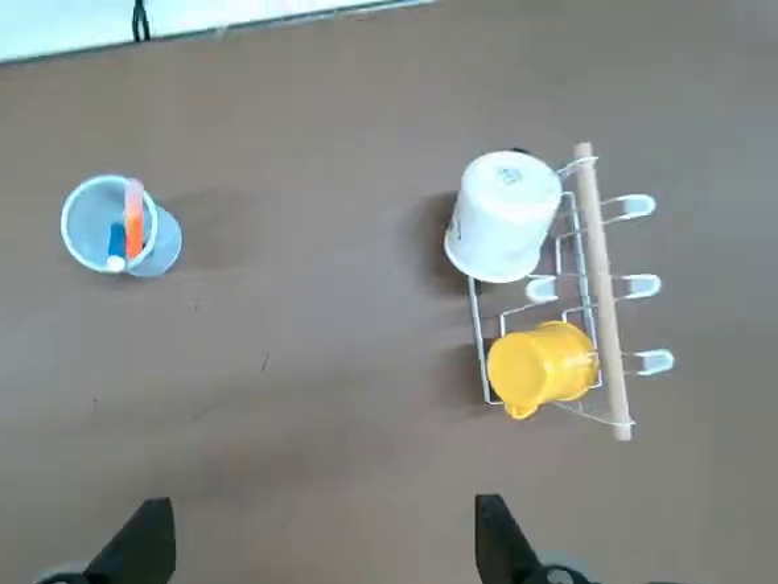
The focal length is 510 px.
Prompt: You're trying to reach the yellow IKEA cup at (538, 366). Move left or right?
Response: Right

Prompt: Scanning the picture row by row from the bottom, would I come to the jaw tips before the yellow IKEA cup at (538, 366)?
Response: Yes

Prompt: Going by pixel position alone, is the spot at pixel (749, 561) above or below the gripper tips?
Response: Below

